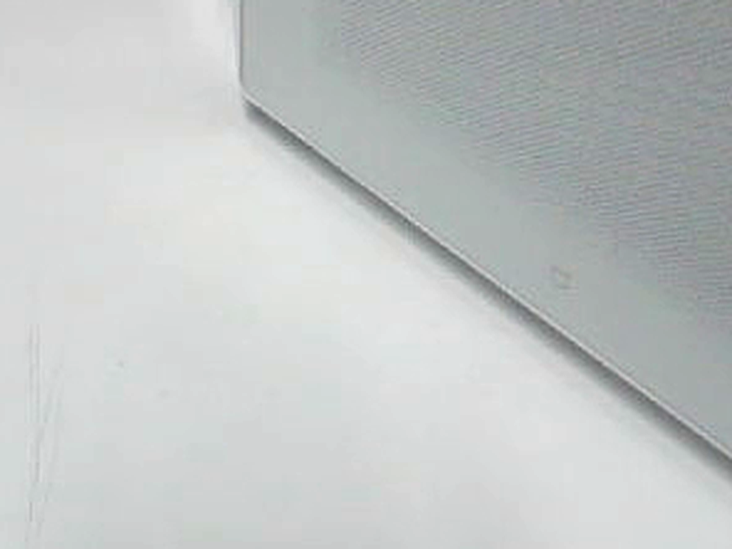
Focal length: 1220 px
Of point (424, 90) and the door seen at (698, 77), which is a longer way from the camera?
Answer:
point (424, 90)
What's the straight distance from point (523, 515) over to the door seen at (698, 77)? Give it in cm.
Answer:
about 16.1cm
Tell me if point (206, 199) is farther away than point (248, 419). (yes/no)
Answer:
yes
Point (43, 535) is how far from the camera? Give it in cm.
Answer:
about 40.7cm
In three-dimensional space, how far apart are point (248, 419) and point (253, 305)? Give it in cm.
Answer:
about 5.5cm
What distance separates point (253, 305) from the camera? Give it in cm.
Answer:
about 48.1cm
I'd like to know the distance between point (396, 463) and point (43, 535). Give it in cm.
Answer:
about 12.5cm
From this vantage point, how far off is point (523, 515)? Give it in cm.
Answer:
about 42.7cm
